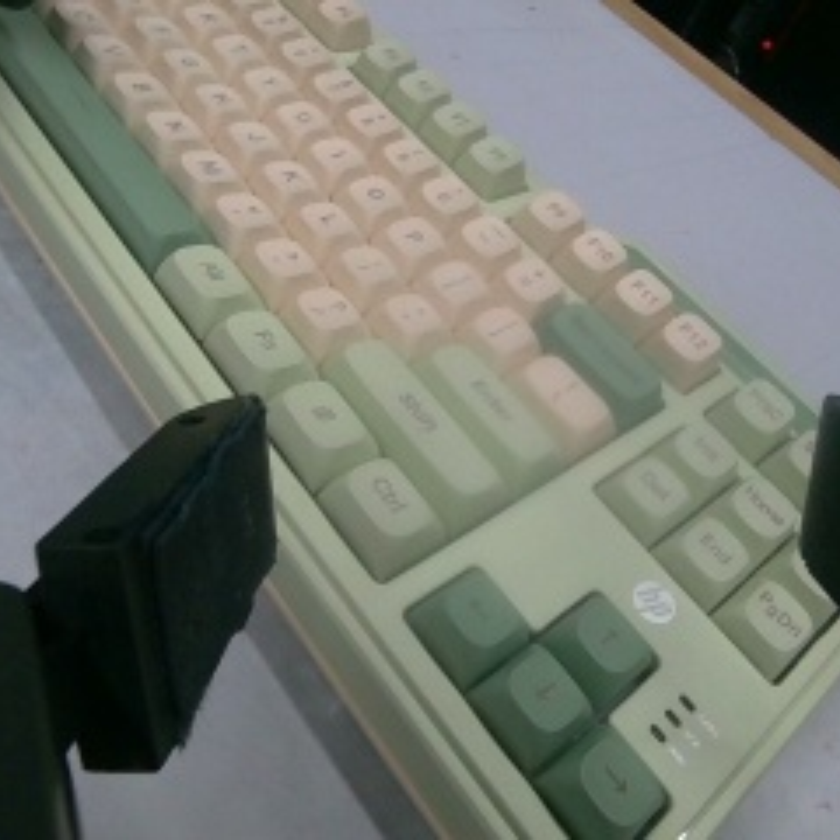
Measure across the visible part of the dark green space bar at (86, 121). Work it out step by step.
True span ≈ 1.7 cm
Opposite edges: (56, 145), (106, 106)
Span in the image = √((106 - 56)² + (145 - 106)²) = 63 px
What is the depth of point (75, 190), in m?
0.19
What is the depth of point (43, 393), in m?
0.17
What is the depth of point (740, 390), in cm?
20.1
